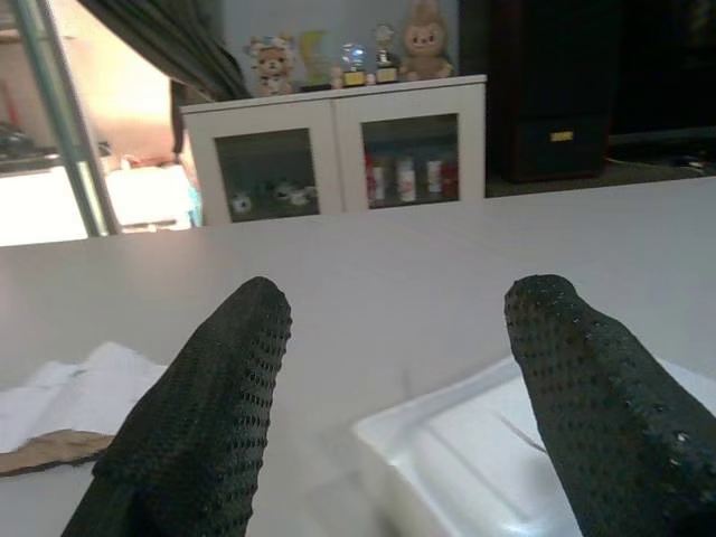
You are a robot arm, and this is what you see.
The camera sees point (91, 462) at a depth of 9.0 in.
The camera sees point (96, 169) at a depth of 50.2 in.
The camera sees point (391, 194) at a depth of 42.3 in.
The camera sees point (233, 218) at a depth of 41.7 in.
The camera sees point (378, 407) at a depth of 9.2 in.
